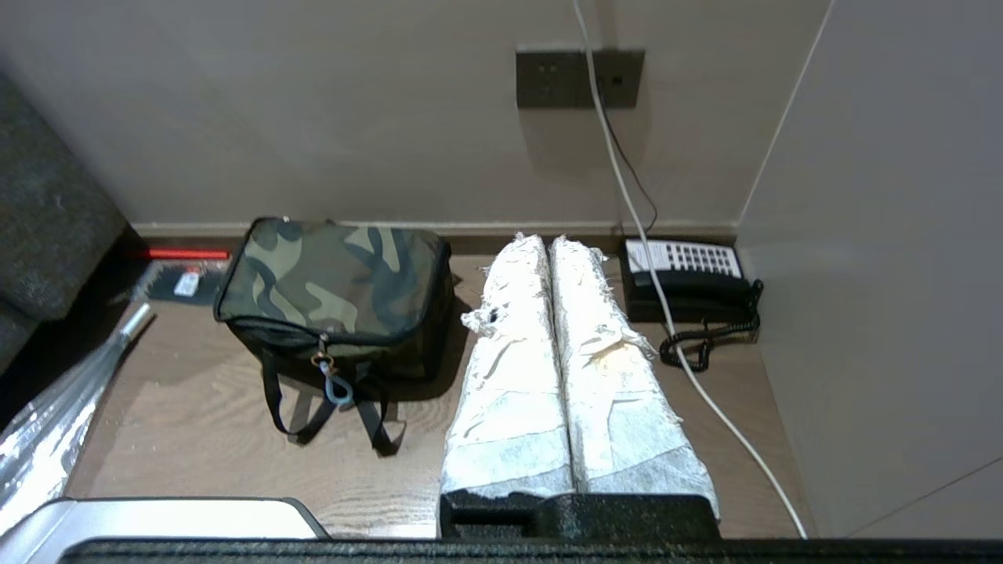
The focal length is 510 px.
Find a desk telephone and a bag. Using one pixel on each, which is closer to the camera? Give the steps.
Desk telephone: at (711, 296), depth ≈ 84.6 cm
Bag: at (335, 292), depth ≈ 73.5 cm
Depths: 73.5 < 84.6
Answer: bag
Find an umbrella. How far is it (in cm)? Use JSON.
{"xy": [43, 435], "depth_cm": 77.1}
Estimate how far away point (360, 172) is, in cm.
86.5
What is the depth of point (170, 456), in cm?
76.6
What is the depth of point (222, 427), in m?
0.792
